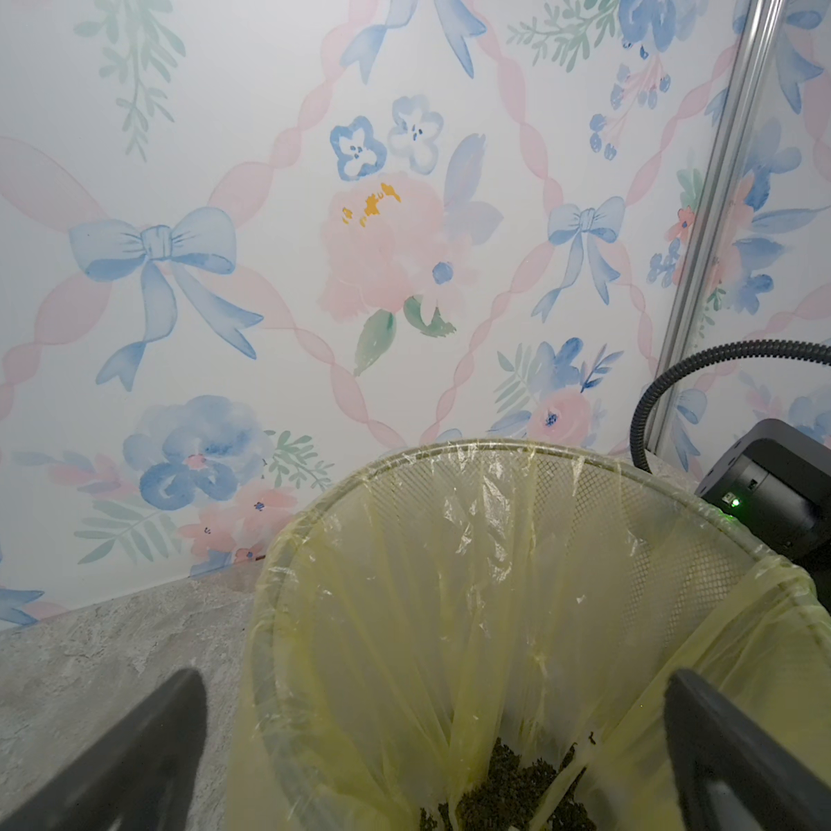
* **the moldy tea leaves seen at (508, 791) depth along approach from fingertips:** 13 centimetres
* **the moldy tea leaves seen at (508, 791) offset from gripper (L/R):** right by 5 centimetres
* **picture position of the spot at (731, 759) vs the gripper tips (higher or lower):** lower
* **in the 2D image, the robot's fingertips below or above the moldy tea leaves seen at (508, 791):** above
